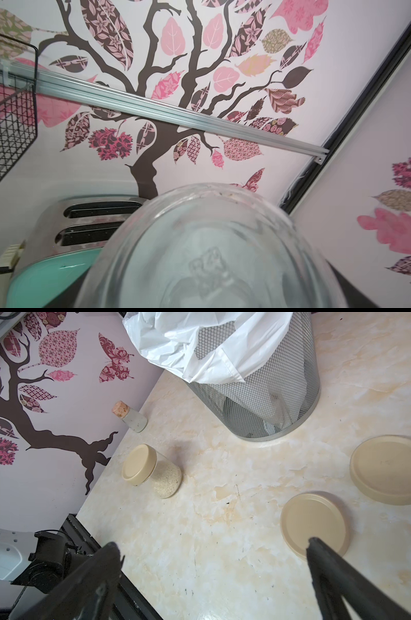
How far off are the gripper fingertips from the rice located at (167, 481)?
Answer: 0.352 metres
